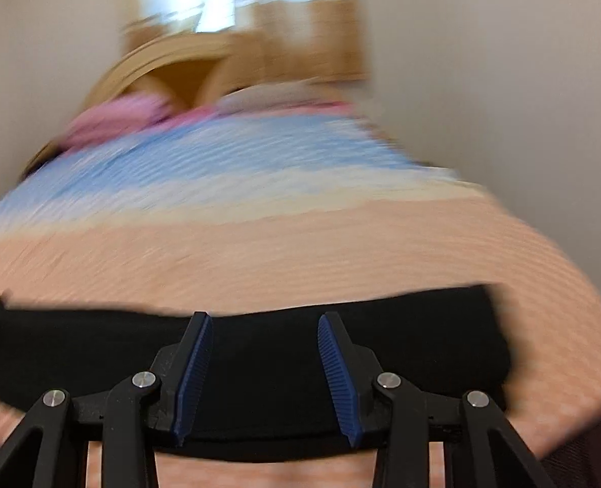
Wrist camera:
Input: Please tell me the depth of the surface at [407, 352] as seen from the camera. (Unit: millimetres)
Output: About 245 millimeters
Input: Report the depth value at the surface at [166, 57]. (Unit: millimetres)
Output: About 1557 millimeters
Input: Give me the range from the camera to the surface at [387, 202]. (Unit: millimetres)
Output: About 524 millimeters
Input: How far away from the viewer does the surface at [391, 318] sit? (Unit: millimetres)
Output: About 280 millimeters
Input: distance camera the surface at [67, 234]
(Unit: millimetres)
Output: About 547 millimeters
Input: Which is further off, the surface at [396, 98] or the surface at [471, 105]?
Output: The surface at [396, 98]
Input: Estimate, in the real 3D scene, the distance from the surface at [166, 57] to the surface at [396, 98]. (Unit: millimetres)
Output: About 1499 millimeters
